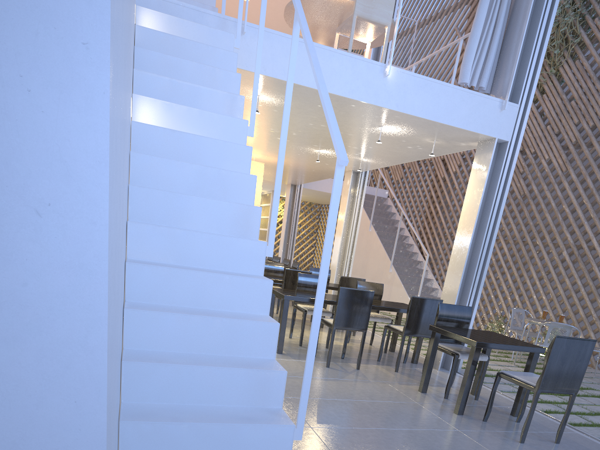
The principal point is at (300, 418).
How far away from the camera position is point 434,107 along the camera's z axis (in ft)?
7.56

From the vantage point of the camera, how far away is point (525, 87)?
2.40m

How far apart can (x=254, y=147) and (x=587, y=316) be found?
9.83 ft

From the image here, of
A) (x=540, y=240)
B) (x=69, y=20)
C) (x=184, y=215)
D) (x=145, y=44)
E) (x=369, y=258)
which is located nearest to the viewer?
(x=69, y=20)

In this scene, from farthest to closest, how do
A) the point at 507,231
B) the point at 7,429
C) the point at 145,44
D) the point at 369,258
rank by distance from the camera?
the point at 369,258, the point at 507,231, the point at 145,44, the point at 7,429

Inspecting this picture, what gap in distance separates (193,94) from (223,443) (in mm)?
1305

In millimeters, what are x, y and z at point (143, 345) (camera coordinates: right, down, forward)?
(-362, -169, 1119)

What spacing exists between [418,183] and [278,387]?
556cm

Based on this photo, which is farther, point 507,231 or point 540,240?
point 507,231

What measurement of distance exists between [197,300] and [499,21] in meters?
2.32

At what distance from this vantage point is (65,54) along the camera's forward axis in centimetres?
38

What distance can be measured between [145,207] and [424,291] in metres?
4.49

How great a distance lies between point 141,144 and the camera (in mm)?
1443

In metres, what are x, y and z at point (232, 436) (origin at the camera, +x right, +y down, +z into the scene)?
(-0.14, 0.04, 1.03)

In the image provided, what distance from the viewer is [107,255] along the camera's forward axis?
0.44m

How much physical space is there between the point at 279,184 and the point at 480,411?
1.36m

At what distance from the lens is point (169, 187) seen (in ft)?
4.62

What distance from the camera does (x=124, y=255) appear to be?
1.11m

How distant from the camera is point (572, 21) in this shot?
3.92 metres

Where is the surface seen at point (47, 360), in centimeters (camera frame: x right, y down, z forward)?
(-24, -6, 46)

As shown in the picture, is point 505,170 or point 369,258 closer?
point 505,170

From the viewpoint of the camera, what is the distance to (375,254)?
5601mm

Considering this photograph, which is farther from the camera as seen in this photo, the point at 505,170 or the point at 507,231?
the point at 507,231
